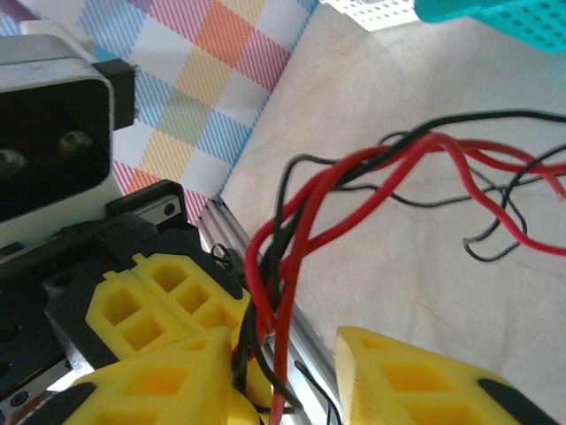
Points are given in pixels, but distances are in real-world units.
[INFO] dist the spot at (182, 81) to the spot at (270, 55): 7.3 inches
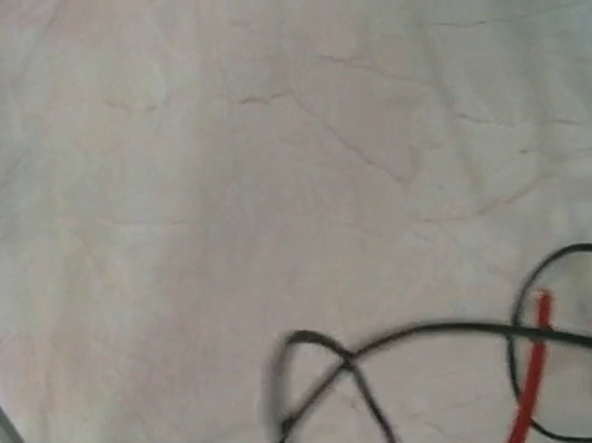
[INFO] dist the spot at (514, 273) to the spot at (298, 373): 3.4 inches
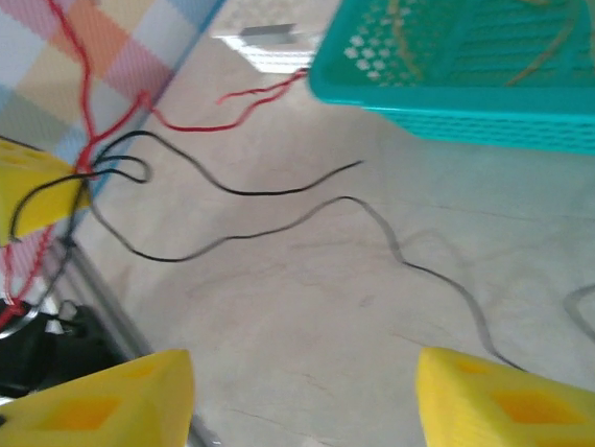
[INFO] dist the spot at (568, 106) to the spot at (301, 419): 10.2 inches
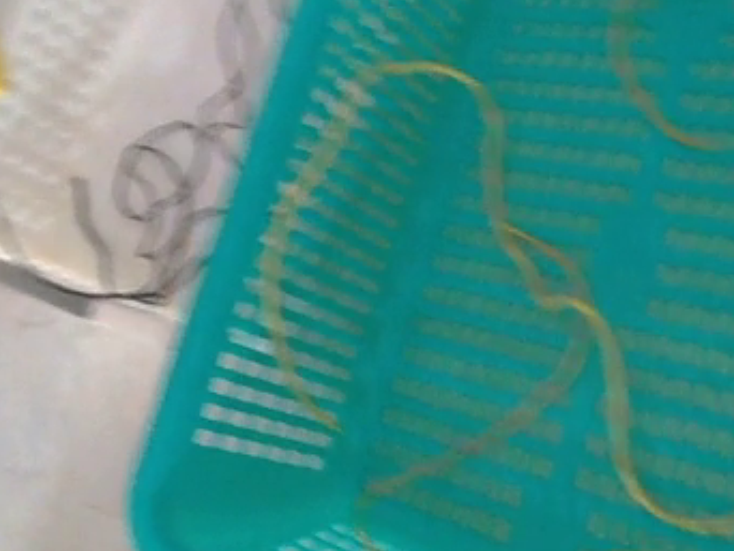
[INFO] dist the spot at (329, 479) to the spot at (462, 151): 6.5 inches
